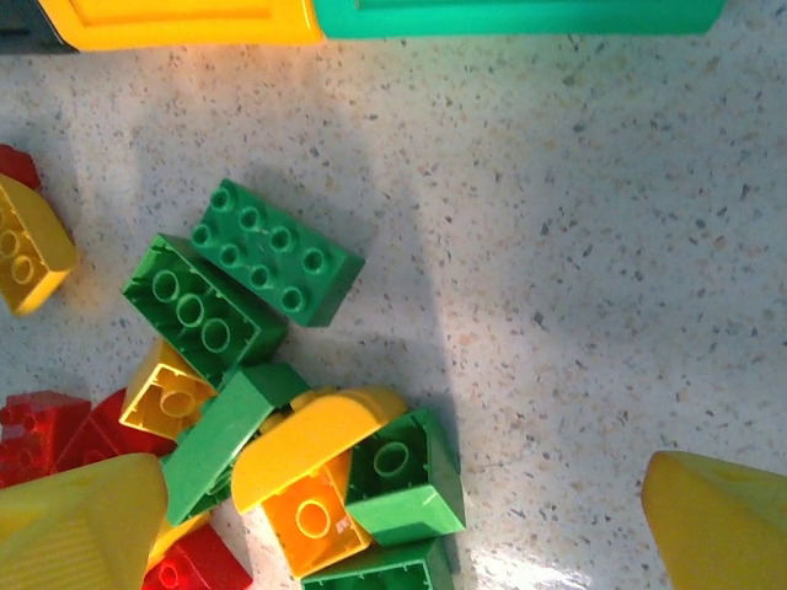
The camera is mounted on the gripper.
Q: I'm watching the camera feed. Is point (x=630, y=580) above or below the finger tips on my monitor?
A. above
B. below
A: B.
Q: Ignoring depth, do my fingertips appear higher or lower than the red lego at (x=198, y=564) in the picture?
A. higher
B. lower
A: A.
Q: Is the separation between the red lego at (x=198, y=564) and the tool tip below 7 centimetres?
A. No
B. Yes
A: A.
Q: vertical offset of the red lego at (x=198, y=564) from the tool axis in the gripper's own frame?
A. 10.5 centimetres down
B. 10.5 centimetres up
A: A.
